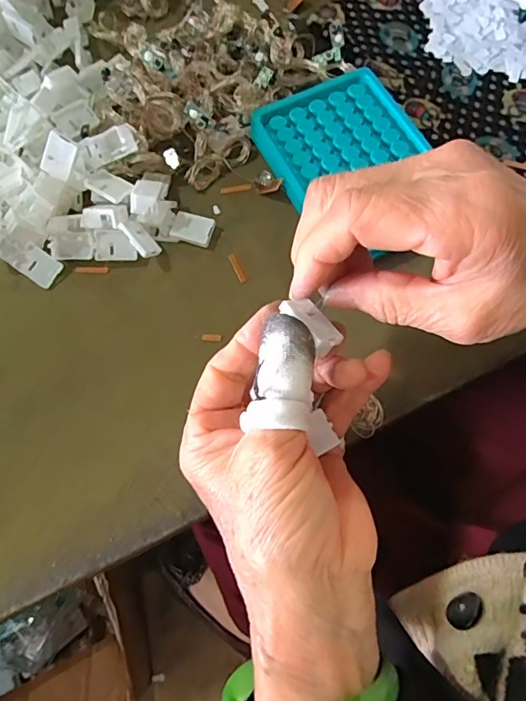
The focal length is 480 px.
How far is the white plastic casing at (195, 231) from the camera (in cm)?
32.4
